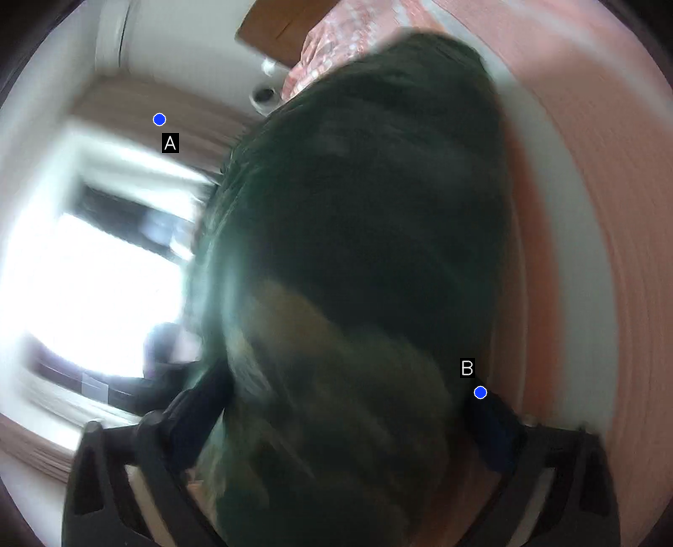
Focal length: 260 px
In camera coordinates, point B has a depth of 0.08 m.
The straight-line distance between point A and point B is 2.40 m.
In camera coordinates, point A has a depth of 1.35 m.
